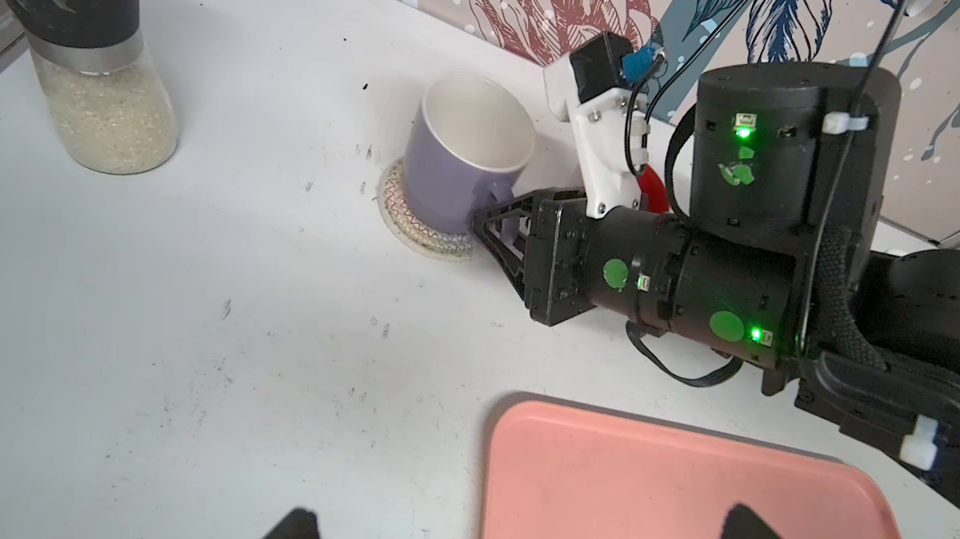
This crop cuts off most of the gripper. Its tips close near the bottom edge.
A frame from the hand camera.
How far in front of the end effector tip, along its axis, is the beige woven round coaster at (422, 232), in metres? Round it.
About 0.28 m

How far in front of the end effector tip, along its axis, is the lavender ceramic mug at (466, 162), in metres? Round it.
About 0.24 m

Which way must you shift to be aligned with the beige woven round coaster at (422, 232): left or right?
Left

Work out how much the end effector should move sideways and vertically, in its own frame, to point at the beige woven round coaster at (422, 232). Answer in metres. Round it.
Left: 0.07 m, down: 0.06 m

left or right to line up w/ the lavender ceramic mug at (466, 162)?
Left

